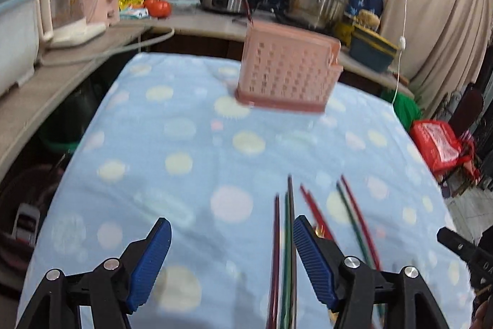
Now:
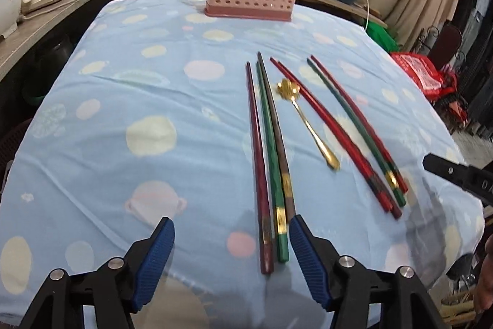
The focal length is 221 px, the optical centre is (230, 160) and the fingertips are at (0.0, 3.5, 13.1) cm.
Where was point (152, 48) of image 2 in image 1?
[178, 158]
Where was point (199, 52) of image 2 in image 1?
[228, 172]
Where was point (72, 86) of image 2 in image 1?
[91, 192]
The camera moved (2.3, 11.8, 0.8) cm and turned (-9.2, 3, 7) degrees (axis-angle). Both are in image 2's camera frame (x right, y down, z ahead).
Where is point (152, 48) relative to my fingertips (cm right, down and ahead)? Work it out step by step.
Same point in image 1: (178, 158)
Lens distortion: too large to triangulate
Estimated depth ≈ 27.0 cm
Right of the camera ≈ -11.0 cm
Down from the camera ≈ -15.9 cm
Offset = (right, down, depth) - fingertips = (-11.0, -15.9, 27.0) - (0.0, 3.5, 13.1) = (-11.0, -19.4, 13.9) cm
Is that point where the fingertips would close? no
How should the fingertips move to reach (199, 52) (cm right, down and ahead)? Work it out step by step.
Same point in image 1: (228, 172)
Lens distortion: too large to triangulate
Estimated depth ≈ 27.0 cm
Right of the camera ≈ -4.2 cm
Down from the camera ≈ -14.6 cm
Offset = (right, down, depth) - fingertips = (-4.2, -14.6, 27.0) - (0.0, 3.5, 13.1) = (-4.2, -18.1, 13.9) cm
Is that point where the fingertips would close? no
